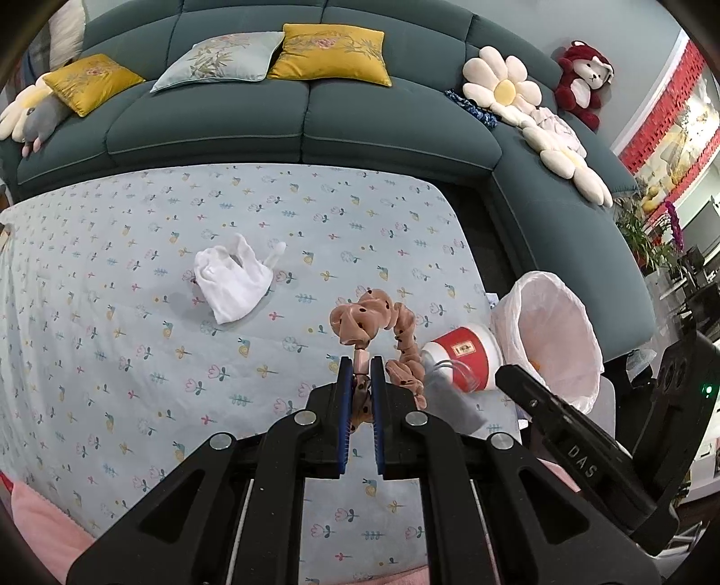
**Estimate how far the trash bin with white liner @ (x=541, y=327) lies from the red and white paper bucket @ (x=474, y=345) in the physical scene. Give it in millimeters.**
311 mm.

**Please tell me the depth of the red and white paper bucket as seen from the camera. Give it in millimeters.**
292 mm.

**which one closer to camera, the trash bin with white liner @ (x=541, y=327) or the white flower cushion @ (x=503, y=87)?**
The trash bin with white liner.

